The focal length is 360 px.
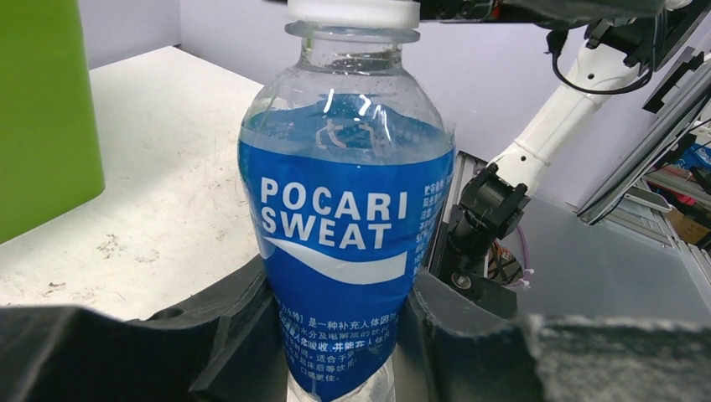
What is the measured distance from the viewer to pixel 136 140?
57.9cm

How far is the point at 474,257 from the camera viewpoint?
1.842 feet

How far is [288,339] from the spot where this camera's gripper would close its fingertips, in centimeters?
5.3

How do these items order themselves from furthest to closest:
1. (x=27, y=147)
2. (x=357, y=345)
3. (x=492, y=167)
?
(x=492, y=167)
(x=27, y=147)
(x=357, y=345)

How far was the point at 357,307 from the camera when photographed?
0.292ft

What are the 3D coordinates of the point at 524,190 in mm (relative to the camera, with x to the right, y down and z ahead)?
(225, -20, 476)

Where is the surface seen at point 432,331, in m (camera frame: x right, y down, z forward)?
(0.014, 0.022, 0.063)

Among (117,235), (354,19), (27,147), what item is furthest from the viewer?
(117,235)

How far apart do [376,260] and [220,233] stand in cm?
44.7

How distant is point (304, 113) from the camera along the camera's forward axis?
73 millimetres

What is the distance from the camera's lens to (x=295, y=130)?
0.236 feet

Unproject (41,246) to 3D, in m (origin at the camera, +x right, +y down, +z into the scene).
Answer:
(-0.354, 0.046, 0.406)

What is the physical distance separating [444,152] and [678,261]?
37.11 inches

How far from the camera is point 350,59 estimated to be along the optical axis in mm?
75

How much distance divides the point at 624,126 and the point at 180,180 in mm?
798

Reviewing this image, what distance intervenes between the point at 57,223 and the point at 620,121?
3.015 ft

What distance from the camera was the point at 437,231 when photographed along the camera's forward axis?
59.6 centimetres

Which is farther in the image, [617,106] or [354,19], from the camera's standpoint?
[617,106]

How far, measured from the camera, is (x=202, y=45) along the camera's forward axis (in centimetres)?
88.1

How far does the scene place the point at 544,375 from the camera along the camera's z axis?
31mm

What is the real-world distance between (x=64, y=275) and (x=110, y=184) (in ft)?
0.50

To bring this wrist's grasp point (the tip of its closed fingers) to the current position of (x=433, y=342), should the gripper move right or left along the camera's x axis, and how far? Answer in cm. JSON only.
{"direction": "right", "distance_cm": 1.8}

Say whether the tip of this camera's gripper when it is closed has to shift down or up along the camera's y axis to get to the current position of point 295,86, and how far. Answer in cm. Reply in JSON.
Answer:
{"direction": "up", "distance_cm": 4.2}

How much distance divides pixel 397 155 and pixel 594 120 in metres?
0.79

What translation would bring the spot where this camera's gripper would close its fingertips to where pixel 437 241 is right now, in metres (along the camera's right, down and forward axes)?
(0.138, 0.040, 0.426)

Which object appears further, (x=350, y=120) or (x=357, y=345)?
(x=357, y=345)

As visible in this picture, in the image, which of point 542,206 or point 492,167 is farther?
point 542,206
